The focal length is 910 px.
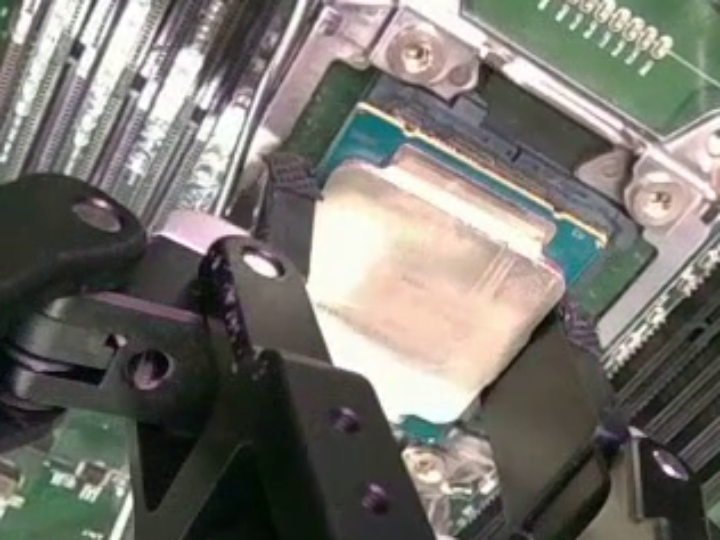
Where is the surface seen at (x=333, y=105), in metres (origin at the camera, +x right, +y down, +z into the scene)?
(-0.004, -0.026, 0.145)

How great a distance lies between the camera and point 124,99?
146 mm

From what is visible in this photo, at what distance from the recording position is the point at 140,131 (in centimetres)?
14.9

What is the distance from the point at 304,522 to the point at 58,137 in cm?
9.7

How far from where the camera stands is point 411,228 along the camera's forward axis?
139mm

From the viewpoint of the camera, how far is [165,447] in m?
0.10

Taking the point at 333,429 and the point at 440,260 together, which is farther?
the point at 440,260

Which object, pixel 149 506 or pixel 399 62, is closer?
pixel 149 506

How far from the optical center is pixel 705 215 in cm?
15.2

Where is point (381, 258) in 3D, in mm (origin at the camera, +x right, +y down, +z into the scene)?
(3, -2, 142)

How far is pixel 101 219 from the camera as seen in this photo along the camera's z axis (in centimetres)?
10.4

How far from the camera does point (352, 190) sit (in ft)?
0.45

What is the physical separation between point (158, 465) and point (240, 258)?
0.03 meters

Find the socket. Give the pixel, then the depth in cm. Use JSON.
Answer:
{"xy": [413, 17], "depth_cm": 13.5}

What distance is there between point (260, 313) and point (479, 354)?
0.192 feet

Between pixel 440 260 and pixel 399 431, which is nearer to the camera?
pixel 440 260

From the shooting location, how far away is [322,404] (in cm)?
8.5
